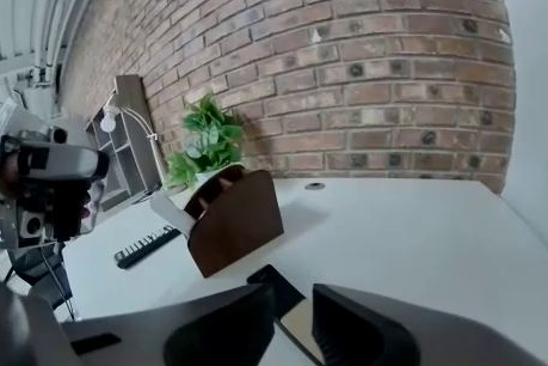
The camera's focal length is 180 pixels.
The holder seen at x=235, y=209 has a width of 14.3 centimeters.
Of the holder seen at x=235, y=209 and the remote seen at x=151, y=243, the shallower in depth is the holder.
